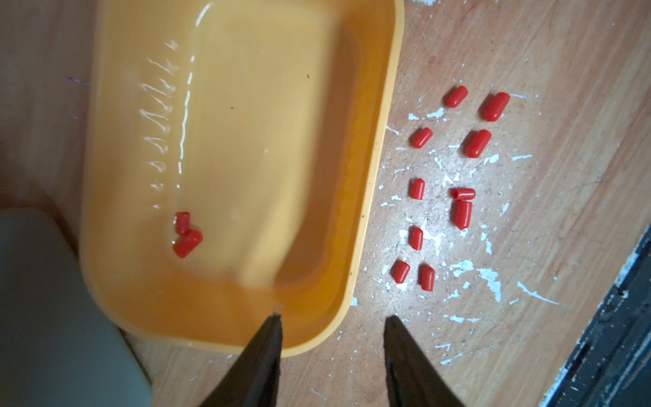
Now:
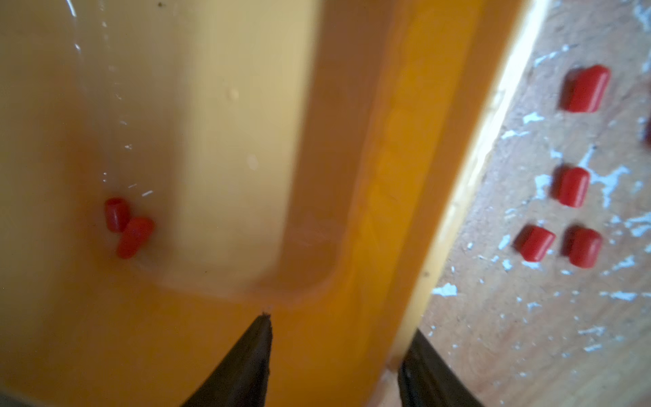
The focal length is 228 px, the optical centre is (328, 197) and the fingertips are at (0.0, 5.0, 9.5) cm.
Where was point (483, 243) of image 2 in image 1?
[373, 269]
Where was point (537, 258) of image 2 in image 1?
[401, 281]
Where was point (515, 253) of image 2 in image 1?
[391, 278]
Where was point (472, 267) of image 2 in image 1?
[367, 285]
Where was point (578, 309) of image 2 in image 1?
[433, 327]
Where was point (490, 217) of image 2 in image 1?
[377, 251]
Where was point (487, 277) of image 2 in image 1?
[376, 294]
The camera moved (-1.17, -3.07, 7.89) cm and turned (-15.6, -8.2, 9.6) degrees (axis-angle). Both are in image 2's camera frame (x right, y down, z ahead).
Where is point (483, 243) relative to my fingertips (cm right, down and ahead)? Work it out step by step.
In image 1: (373, 269)
Lens distortion: small
With the camera's turn undone = (373, 269) rotated by (15.6, 8.2, -9.6) degrees = (412, 195)
Shift in x = 412 - 483 = -71 px
Pixels from centre = 412 - 328 = 84 px
Depth = (focal length * move right - pixels from centre * move ahead) / shift = (228 * (-1.17) - 84 * 7.89) / (-71) = (-266.76 - 662.76) / (-71) = -929.52 / (-71) = 13.1 cm
Right of the camera = (x - centre x) * depth / focal length = (483 - 328) * 13.1 / 228 = 8.9 cm
Down from the camera = (y - centre y) * depth / focal length = (243 - 197) * 13.1 / 228 = 2.6 cm
From the fingertips = (right, down, depth) - fingertips = (8.9, 2.6, 13.1) - (0.0, 5.0, 9.5) = (8.9, -2.4, 3.6) cm
Between the fingers? no
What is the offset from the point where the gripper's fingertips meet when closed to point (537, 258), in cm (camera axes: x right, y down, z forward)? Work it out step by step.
In image 1: (401, 281)
Lens distortion: small
With the camera's turn undone = (401, 281) rotated by (15.6, 8.2, -9.6) degrees = (442, 203)
Shift in x = 442 - 537 = -95 px
Pixels from centre = 442 - 328 = 114 px
Depth = (focal length * move right - pixels from centre * move ahead) / shift = (228 * (-1.17) - 114 * 7.89) / (-95) = (-266.76 - 899.46) / (-95) = -1166.22 / (-95) = 12.3 cm
Right of the camera ~ 11.3 cm
Down from the camera ~ 3.1 cm
From the fingertips = (right, down, depth) - fingertips = (11.3, 3.1, 12.3) - (0.0, 5.0, 9.5) = (11.3, -1.9, 2.8) cm
Between the fingers? no
